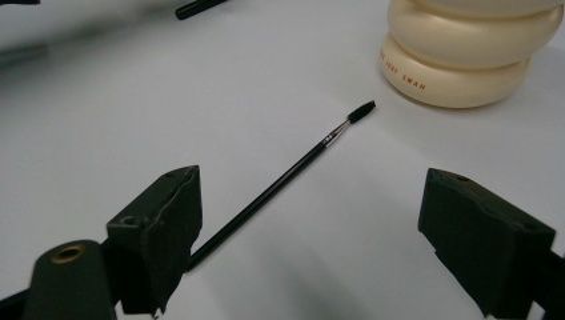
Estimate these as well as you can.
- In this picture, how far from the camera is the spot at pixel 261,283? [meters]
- 0.145 meters
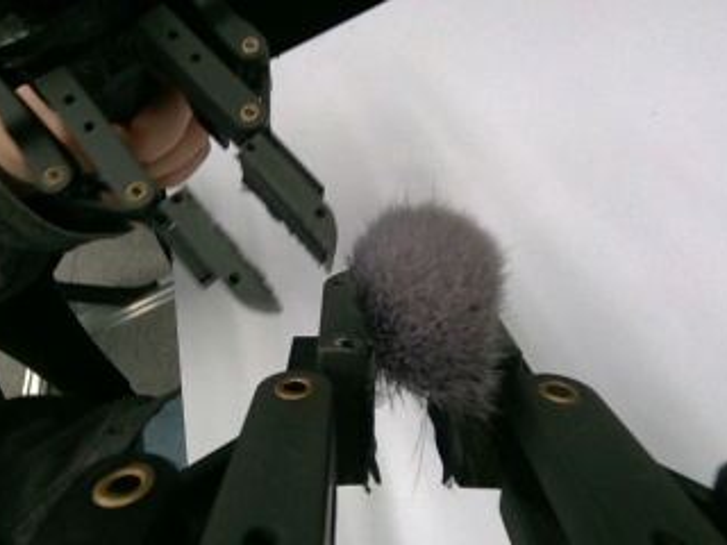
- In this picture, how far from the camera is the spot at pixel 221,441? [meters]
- 0.250 meters
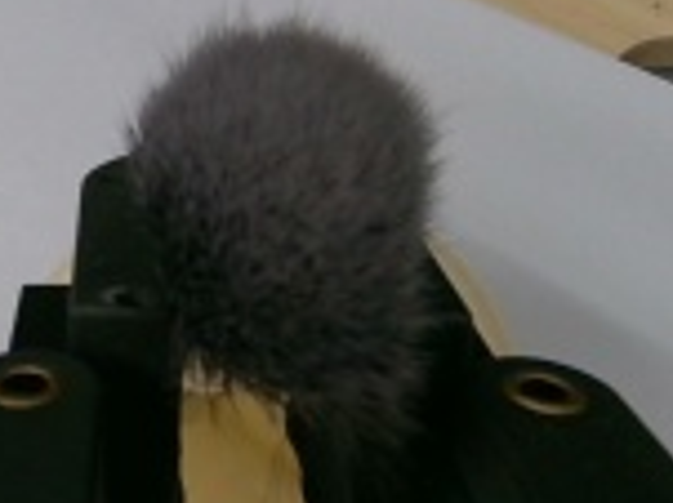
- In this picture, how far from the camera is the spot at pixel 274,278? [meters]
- 0.082 meters
